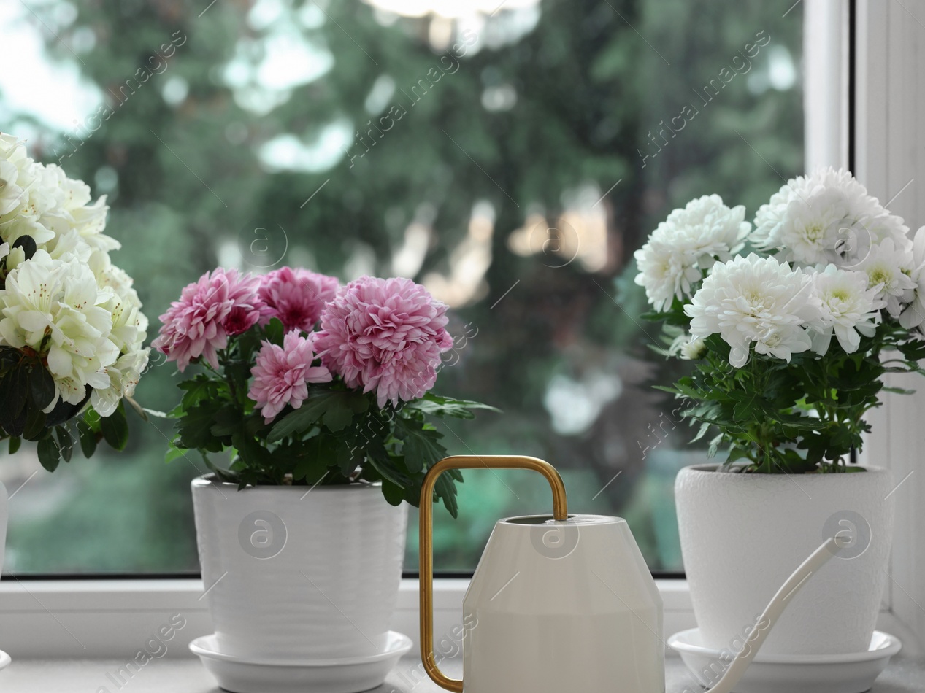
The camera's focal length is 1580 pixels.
[request] Tell me the distance from the viewpoint to the watering can near [570, 626]. Tell me briefly.
[reply] Seen from the camera, the watering can near [570, 626] lies at a depth of 95.6 centimeters.
[request] How far away does the white saucer near [792, 667] sit from the point where this was shot? Tell me briefly.
[reply] The range from the camera to the white saucer near [792, 667] is 106.7 centimeters.
